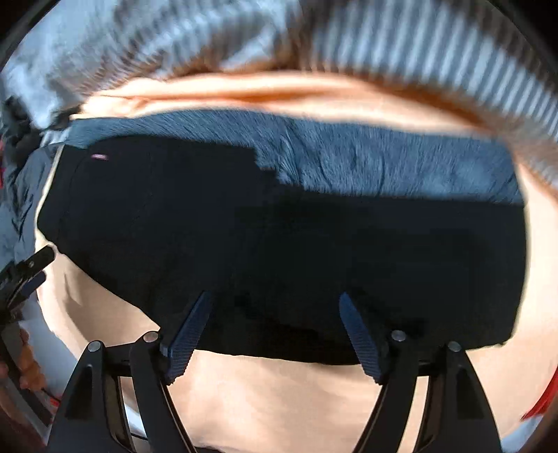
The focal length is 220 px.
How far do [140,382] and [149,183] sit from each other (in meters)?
0.203

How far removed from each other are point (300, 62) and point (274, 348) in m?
0.249

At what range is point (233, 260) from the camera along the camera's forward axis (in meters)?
0.172

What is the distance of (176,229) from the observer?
0.185m

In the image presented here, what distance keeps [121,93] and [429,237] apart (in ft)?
1.295

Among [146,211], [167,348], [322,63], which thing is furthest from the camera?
[146,211]

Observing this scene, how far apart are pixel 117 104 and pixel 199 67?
0.160 meters

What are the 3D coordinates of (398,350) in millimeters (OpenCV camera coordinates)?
(46, 41, 65)

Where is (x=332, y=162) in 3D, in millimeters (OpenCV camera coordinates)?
(45, -63, 164)

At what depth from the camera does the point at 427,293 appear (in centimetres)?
13.8

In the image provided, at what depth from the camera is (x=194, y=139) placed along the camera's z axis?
19.5 centimetres

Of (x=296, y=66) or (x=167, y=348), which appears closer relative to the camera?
(x=167, y=348)

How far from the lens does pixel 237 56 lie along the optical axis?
14.4cm

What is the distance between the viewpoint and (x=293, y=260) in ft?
0.532

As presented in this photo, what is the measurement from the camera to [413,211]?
14.6cm

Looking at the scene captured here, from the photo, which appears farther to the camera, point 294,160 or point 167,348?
point 294,160

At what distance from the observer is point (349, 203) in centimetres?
15.9

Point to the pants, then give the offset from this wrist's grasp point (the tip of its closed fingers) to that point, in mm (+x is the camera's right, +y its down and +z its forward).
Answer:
[279, 237], offset (1, -39, 37)
